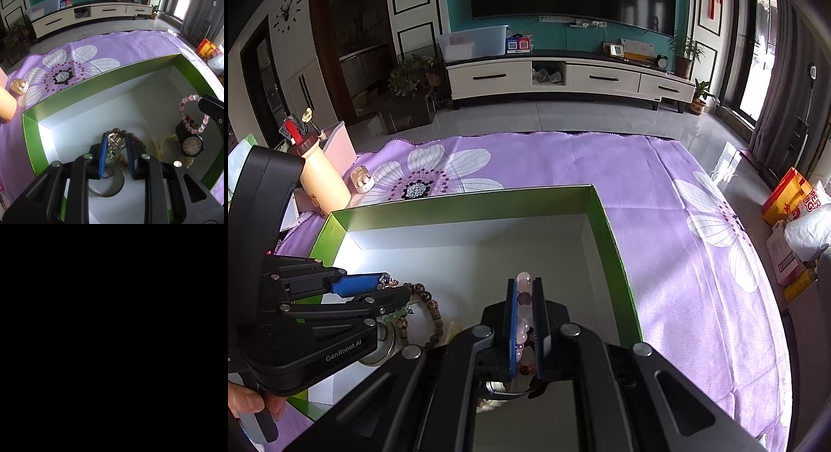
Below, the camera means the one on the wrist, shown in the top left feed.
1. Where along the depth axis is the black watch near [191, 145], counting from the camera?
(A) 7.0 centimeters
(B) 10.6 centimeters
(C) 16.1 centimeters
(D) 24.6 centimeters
B
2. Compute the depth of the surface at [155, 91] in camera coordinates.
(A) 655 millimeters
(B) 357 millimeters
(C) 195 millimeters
C
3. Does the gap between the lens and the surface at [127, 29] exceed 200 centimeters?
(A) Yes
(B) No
B
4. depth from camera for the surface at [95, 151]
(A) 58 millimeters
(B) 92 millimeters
B
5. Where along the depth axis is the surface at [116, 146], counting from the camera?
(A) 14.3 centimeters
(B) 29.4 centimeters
A
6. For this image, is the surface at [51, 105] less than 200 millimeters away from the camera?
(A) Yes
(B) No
A
